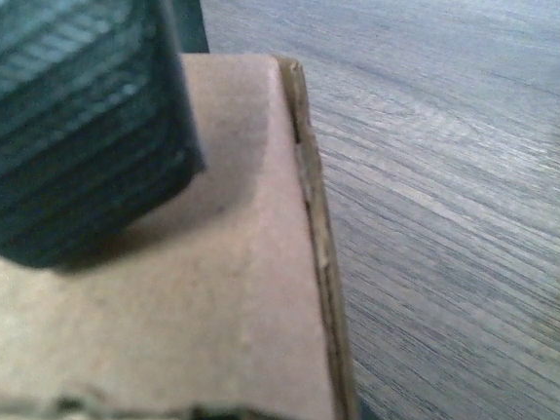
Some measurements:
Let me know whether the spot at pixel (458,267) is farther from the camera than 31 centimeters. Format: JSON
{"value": false}
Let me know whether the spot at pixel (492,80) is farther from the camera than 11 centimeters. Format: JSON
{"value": true}
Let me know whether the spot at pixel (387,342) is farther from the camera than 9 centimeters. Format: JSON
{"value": true}
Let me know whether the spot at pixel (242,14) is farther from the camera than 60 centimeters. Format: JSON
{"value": false}
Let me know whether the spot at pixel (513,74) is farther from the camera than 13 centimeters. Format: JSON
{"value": true}
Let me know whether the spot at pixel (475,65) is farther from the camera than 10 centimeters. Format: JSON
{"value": true}
